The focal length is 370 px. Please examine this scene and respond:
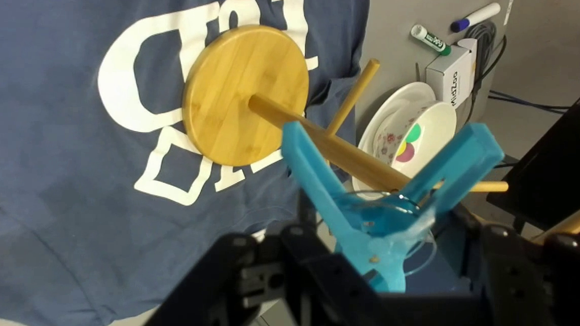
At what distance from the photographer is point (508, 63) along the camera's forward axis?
1235mm

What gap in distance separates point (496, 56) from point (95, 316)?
0.881m

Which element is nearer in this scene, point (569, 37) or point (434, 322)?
point (434, 322)

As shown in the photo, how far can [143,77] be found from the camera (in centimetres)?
33.6

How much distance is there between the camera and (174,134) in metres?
0.384

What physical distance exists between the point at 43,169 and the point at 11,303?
14.6cm

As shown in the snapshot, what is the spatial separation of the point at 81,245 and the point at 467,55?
26.07 inches

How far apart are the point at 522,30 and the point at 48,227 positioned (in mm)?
1347

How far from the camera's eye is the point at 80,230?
37.5 cm

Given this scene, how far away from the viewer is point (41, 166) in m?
0.323

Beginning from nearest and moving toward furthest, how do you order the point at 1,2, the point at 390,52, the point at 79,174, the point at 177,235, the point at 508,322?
the point at 508,322
the point at 1,2
the point at 79,174
the point at 177,235
the point at 390,52

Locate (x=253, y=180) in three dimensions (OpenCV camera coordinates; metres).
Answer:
(-0.048, 0.024, 0.501)

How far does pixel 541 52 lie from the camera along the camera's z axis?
1.168 metres

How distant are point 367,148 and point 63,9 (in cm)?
45.2

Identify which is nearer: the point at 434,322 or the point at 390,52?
the point at 434,322

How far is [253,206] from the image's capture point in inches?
20.67

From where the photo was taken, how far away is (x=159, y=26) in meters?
0.324

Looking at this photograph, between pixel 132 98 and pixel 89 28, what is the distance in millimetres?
66

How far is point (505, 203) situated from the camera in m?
0.654

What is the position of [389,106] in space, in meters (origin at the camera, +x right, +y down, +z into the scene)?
(0.161, -0.091, 0.596)

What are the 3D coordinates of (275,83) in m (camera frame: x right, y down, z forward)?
(-0.017, -0.089, 0.419)

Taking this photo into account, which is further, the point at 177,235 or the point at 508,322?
the point at 177,235

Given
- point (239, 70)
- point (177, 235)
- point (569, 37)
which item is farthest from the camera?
point (569, 37)
